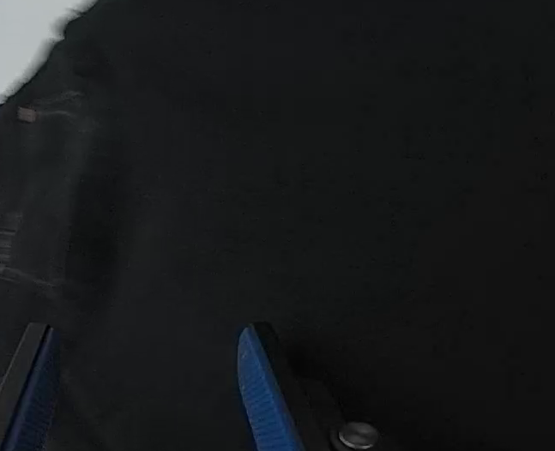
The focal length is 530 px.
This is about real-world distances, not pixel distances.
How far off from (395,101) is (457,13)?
2.9cm

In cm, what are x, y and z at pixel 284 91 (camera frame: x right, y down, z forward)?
(0.3, -4.0, 15.7)

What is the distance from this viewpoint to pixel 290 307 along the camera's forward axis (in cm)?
14.4

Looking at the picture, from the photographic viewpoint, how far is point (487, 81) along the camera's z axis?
0.384 ft

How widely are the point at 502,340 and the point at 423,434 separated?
2.8 centimetres

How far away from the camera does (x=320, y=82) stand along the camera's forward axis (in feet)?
0.485

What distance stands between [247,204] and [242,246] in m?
0.013

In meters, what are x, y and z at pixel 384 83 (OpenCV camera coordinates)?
(0.030, -0.036, 0.135)

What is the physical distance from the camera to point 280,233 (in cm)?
15.3

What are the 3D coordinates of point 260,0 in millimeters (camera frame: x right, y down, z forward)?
(-3, -74, 163)

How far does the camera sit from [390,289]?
12.7 centimetres

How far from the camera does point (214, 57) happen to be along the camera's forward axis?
0.582 ft

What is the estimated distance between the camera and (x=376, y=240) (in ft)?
0.434

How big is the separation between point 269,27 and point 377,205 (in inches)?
2.72

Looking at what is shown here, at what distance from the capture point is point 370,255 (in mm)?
133

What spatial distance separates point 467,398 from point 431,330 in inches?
0.72

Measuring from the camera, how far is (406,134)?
13.0 centimetres
